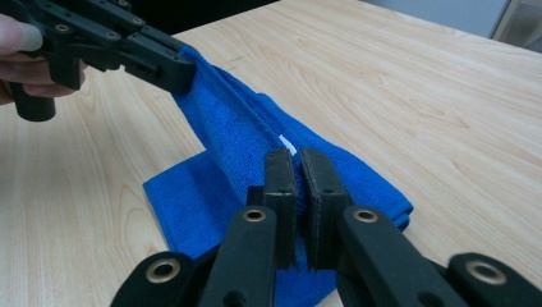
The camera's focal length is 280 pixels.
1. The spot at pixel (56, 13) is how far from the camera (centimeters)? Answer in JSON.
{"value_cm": 14.4}
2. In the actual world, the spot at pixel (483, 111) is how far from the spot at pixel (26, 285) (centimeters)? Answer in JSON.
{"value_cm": 40.2}
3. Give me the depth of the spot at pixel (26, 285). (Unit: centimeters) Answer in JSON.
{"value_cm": 18.6}
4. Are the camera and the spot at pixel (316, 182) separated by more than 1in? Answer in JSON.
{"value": true}
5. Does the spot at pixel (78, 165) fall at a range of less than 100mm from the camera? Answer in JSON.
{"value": false}
